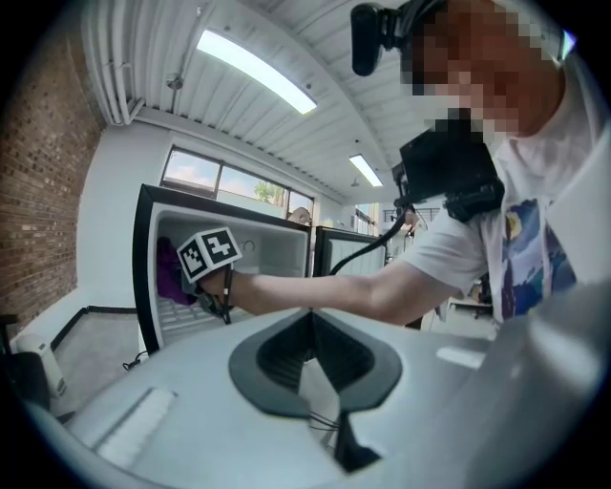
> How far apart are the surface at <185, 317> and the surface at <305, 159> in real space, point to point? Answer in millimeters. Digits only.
3108
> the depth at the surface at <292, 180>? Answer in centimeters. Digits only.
331.7
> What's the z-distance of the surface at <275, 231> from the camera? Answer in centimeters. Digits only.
33.4
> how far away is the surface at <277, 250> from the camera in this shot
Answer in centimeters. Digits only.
45.5
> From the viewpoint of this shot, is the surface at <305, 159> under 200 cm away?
no
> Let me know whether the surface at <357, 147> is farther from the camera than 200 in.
no
